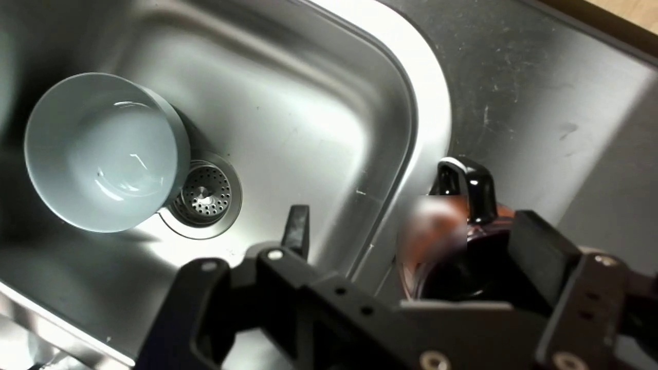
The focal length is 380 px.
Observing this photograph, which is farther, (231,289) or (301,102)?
(301,102)

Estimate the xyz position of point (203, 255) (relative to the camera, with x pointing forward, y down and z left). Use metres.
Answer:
(0.498, 0.093, 0.170)

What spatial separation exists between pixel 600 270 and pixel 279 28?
1.261ft

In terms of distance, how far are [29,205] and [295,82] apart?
347mm

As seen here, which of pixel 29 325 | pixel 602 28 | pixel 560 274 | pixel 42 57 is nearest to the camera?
pixel 560 274

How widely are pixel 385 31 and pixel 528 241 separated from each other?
202mm

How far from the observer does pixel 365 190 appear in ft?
1.449

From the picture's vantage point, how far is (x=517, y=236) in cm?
15.6

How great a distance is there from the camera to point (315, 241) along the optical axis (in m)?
0.466

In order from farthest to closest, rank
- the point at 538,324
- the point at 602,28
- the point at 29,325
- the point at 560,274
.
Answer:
the point at 29,325, the point at 602,28, the point at 560,274, the point at 538,324

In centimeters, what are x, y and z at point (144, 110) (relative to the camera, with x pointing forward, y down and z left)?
(47.7, -9.5, 23.8)

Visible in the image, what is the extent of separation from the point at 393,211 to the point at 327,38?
0.605 ft

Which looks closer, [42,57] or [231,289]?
[231,289]

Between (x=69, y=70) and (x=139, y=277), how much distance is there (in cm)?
26.8

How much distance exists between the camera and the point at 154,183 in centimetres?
48.7

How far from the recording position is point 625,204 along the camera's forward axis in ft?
0.935

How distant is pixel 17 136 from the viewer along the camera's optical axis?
43.0 cm

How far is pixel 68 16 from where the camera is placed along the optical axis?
41.9 centimetres

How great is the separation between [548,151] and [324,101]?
24.4 centimetres

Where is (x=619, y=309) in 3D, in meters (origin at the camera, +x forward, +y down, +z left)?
(0.088, 0.029, -0.067)

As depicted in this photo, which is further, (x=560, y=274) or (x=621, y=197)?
(x=621, y=197)

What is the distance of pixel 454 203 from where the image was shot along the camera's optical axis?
0.234 meters

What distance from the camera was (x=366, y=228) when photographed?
42.5 cm
